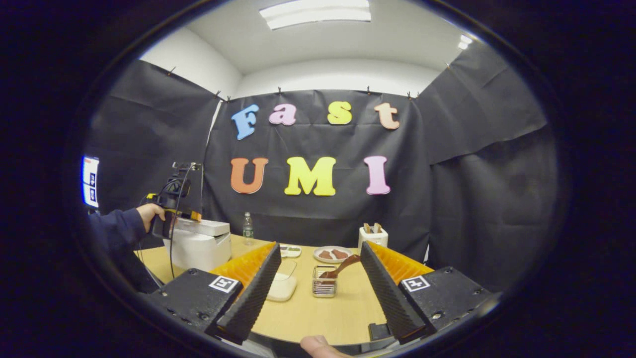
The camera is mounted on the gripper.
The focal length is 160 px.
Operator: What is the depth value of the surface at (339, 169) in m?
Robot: 1.11
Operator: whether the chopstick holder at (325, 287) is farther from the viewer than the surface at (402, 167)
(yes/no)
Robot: No
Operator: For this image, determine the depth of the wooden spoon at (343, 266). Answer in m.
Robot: 0.38
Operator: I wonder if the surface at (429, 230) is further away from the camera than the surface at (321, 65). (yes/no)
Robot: No
